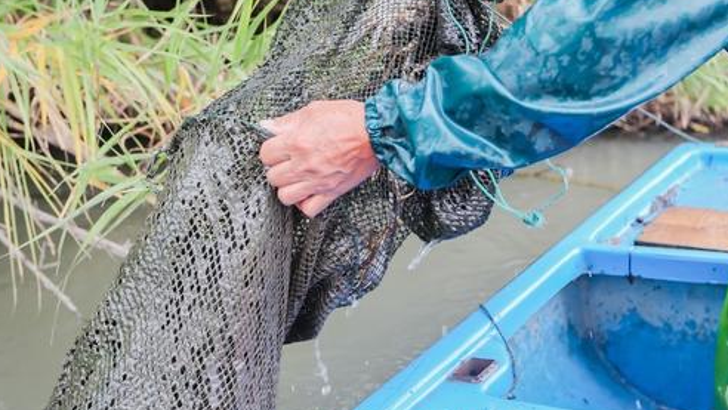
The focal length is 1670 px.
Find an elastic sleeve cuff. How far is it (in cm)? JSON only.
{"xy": [386, 133], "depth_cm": 160.2}
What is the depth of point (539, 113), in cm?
156.6
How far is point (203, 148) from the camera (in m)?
1.71
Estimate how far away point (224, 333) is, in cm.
166.4
